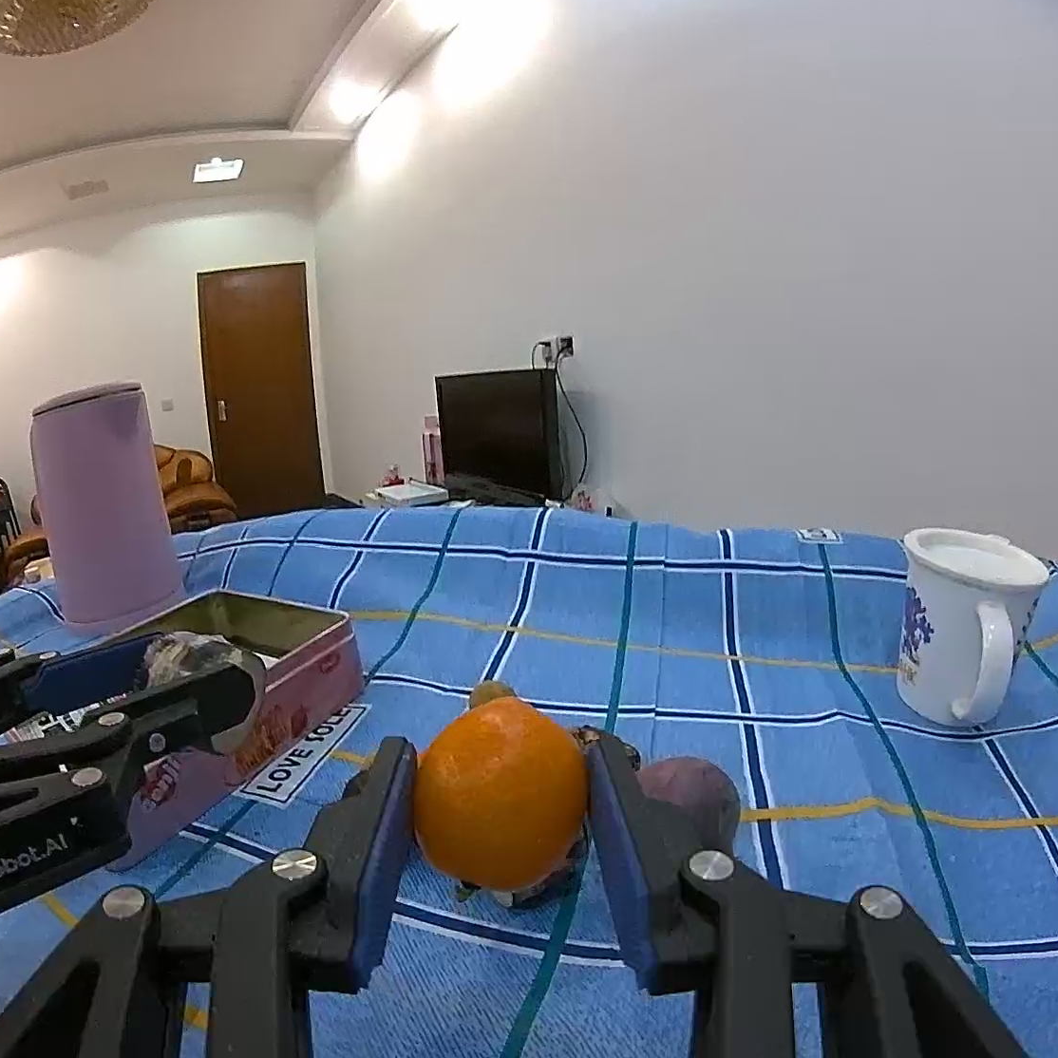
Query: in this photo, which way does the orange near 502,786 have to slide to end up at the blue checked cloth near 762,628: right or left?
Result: Right.
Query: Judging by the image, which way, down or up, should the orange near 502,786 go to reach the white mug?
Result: Up.
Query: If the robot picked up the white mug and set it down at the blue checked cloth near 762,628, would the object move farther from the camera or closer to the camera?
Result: Farther.
